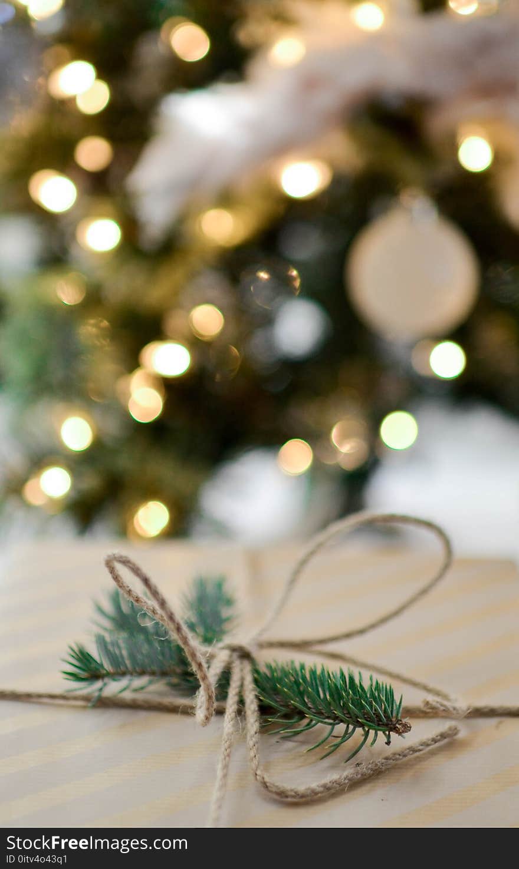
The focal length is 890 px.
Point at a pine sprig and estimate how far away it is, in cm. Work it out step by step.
Position in the image: (274, 681)
Endpoints: (71, 647), (410, 726)
Apparent size = √((410 − 71)² + (726 − 647)²) = 348 px
Real size ≈ 12.5 cm
Distance from the camera = focal length × real size ÷ apparent size = 890 × 12.5 ÷ 348 = 32.0 cm
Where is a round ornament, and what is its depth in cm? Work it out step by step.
Position in the image: (411, 274)
Endpoints: (392, 208), (430, 334)
Apparent size = √((430 − 392)² + (334 − 208)²) = 132 px
Real size ≈ 8.2 cm
Distance from the camera = focal length × real size ÷ apparent size = 890 × 8.2 ÷ 132 = 55.3 cm
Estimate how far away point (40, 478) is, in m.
0.672
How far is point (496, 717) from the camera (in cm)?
31.9
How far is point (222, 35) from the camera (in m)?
0.623
